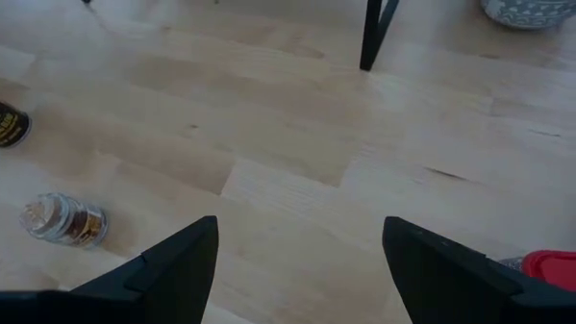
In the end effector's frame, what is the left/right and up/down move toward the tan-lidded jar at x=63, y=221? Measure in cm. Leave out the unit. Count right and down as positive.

-18.2, 7.1

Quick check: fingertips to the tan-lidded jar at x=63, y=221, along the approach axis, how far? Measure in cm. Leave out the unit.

12.9

